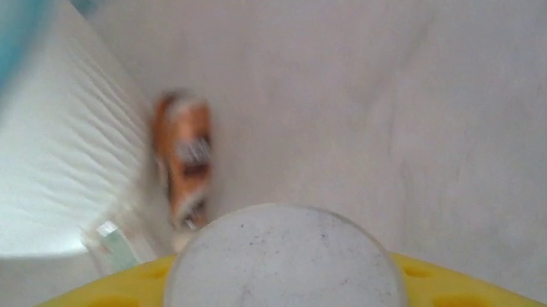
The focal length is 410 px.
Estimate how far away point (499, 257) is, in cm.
39.4
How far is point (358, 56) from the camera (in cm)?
49.0
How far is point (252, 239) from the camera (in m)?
0.07
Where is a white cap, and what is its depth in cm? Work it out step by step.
Position in the image: (280, 286)
Edges: (166, 287), (403, 287)
Size in the image = 403 - 166 = 237 px
Real size ≈ 3.9 cm
Depth = focal length * real size / size in the image = 410 * 3.9 / 237 = 6.7 cm
